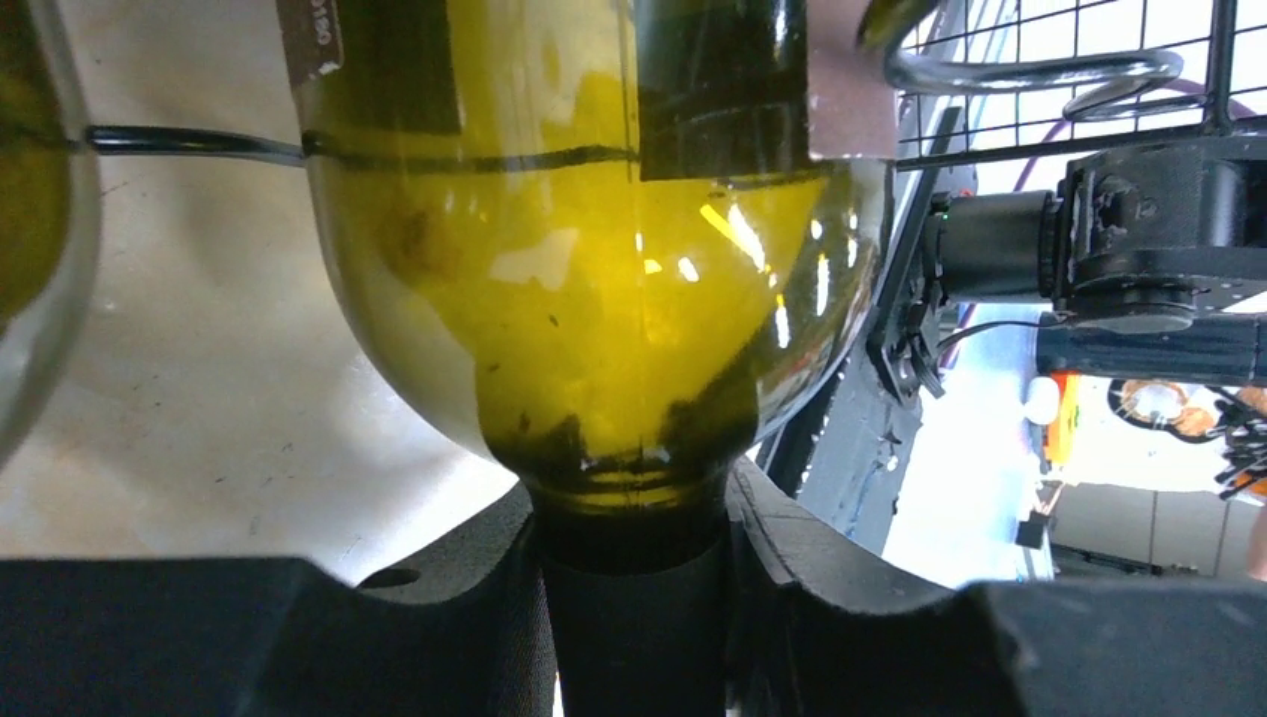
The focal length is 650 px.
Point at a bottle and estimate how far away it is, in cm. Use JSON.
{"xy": [599, 247], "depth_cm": 5.9}
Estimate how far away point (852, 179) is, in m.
0.07
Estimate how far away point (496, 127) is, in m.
0.06
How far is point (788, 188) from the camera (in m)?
0.06
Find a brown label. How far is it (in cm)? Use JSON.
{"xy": [310, 66], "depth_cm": 6.0}
